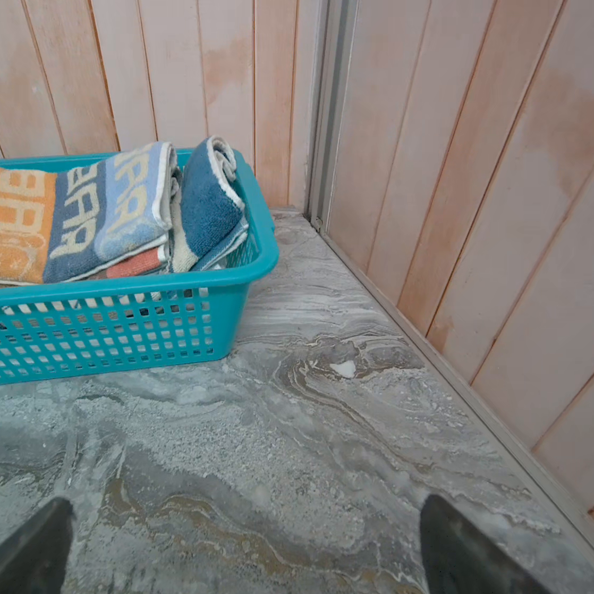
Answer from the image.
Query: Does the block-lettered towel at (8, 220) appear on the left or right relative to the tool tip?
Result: Left.
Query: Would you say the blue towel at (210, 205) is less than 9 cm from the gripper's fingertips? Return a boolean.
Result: false
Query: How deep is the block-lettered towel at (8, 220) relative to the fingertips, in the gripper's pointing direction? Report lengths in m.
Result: Roughly 0.278 m ahead of the tips.
